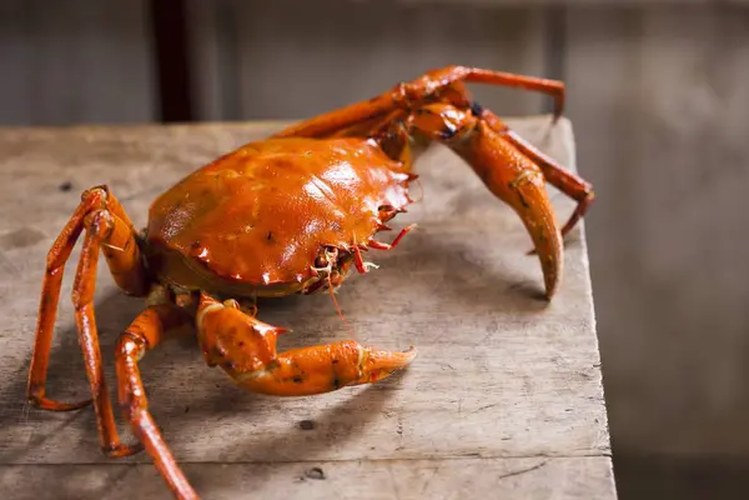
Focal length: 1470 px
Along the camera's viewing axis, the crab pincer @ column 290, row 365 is 19.9 inches out.
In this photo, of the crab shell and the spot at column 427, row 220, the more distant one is the spot at column 427, row 220.
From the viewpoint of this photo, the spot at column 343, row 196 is 21.8 inches away.
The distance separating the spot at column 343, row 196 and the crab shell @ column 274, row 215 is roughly 1.2 inches.
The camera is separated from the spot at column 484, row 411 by 20.8 inches.
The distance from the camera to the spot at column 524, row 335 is 22.2 inches.
